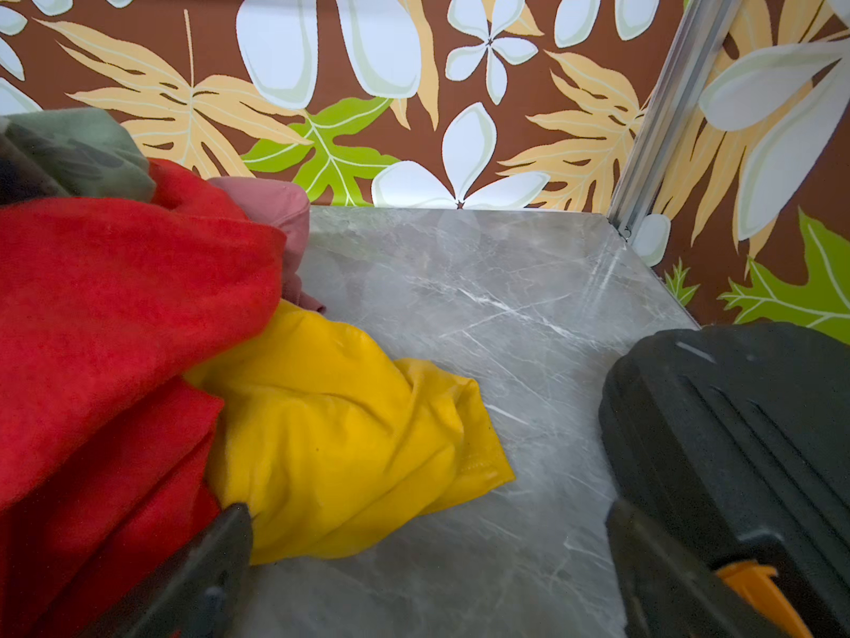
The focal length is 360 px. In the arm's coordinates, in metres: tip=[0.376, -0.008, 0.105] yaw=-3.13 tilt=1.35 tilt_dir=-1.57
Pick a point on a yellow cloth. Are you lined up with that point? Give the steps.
Yellow cloth: at (358, 442)
Going straight down, the gripper lands at: (413, 622)
Gap right in the image ≈ -0.025 m
Gap up in the image ≈ 0.045 m
Image right, in the arm's axes = (cos(yaw), sin(yaw)) = (cos(-3.13), sin(-3.13)) = (-1.000, -0.012)
Image up, in the arm's axes = (-sin(yaw), cos(yaw)) = (0.012, -1.000)
Move = gap right × image right + gap up × image up = -0.025 × (-1.000, -0.012) + 0.045 × (0.012, -1.000) = (0.026, -0.045) m
Target = tip + move = (0.376, -0.008) + (0.026, -0.045) = (0.402, -0.053) m
Distance to move = √(0.026² + (-0.045)²) = 0.052 m
Lined up (within 0.02 m)? 0.052 ≥ 0.02, so no
